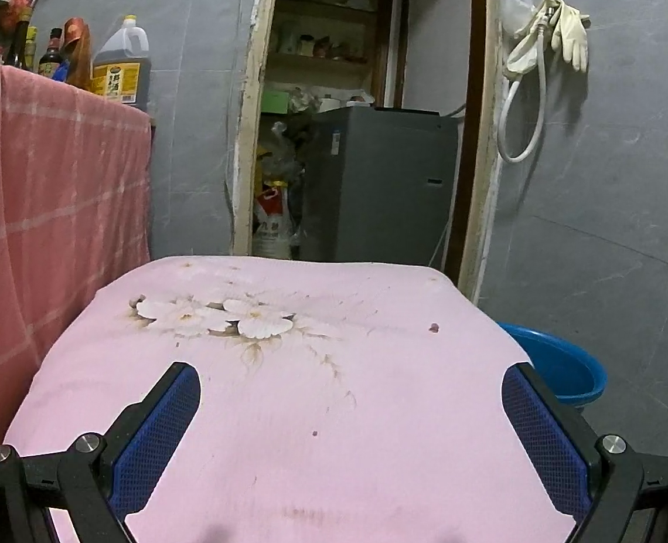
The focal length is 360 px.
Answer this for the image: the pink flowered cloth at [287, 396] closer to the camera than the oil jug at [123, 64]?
yes

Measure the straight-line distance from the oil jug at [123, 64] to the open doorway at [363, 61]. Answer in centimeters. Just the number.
171.8

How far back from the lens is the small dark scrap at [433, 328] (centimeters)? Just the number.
33.2

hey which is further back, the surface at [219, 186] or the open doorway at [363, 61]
open doorway at [363, 61]

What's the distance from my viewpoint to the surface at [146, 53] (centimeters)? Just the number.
60.0

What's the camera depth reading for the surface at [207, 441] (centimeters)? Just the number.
18.1

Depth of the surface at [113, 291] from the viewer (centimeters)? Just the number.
36.0

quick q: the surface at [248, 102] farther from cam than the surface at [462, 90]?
no

